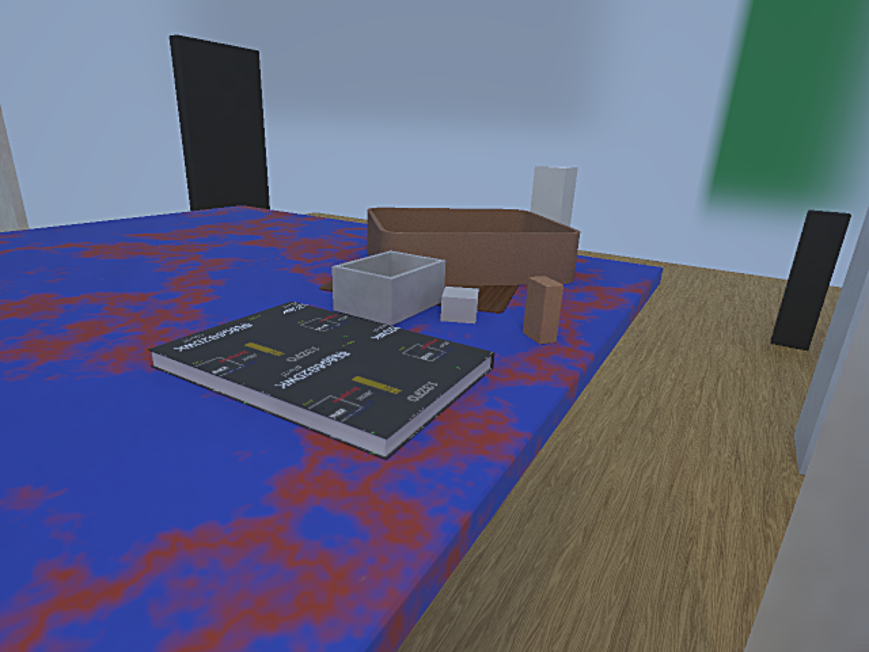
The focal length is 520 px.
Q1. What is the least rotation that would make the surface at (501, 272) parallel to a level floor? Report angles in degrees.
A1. 90 degrees

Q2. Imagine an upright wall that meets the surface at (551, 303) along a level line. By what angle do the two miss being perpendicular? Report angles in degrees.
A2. 90 degrees

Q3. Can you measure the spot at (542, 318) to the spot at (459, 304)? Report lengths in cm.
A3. 9.2 cm

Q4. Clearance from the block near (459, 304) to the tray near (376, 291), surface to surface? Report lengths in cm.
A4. 1.3 cm

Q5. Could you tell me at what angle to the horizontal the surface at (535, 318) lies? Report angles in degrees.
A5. 89 degrees

